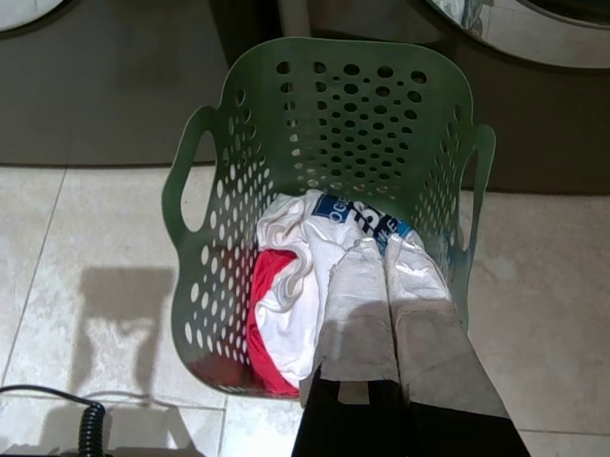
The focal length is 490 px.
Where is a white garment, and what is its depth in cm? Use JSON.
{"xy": [312, 223], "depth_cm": 64.9}
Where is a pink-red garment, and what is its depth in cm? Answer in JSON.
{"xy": [272, 261], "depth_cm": 67.0}
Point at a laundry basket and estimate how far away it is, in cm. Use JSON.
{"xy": [339, 121], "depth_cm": 65.8}
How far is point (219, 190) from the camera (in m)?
0.54
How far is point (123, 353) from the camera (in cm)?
73.7
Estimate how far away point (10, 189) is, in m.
0.83
